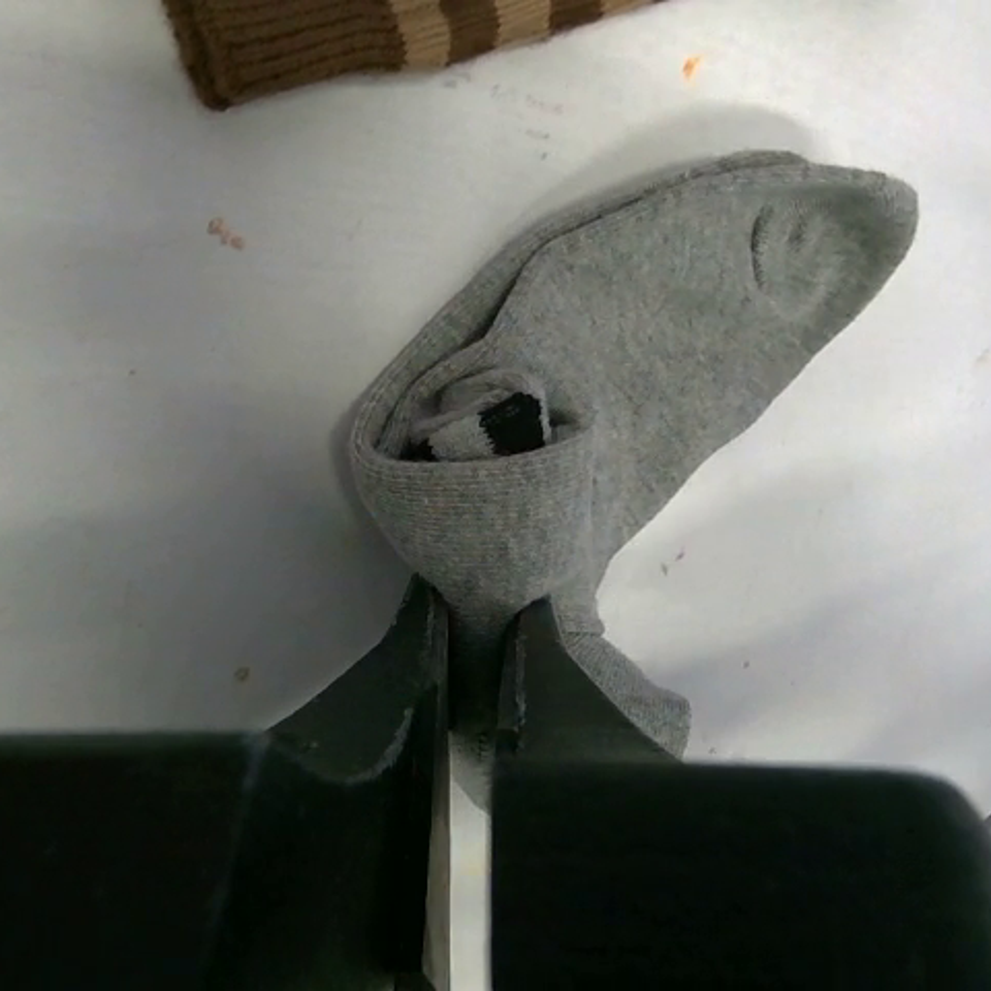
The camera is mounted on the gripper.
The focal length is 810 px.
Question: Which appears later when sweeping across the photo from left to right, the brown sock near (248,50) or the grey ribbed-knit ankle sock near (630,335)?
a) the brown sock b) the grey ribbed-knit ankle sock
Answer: b

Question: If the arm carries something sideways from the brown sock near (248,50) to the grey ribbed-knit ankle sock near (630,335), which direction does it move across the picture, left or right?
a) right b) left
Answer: a

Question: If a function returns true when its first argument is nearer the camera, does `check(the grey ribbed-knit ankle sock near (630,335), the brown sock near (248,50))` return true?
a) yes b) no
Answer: b

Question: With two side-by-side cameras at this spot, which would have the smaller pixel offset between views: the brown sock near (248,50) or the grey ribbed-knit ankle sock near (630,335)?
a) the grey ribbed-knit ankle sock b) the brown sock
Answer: a

